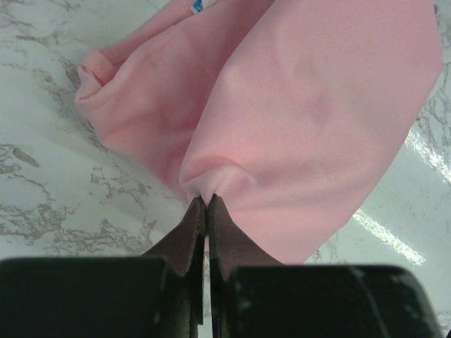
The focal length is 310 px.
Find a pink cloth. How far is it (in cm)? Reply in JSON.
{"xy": [274, 100], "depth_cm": 16.9}
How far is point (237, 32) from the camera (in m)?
0.211
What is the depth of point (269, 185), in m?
0.172
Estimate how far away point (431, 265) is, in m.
0.306
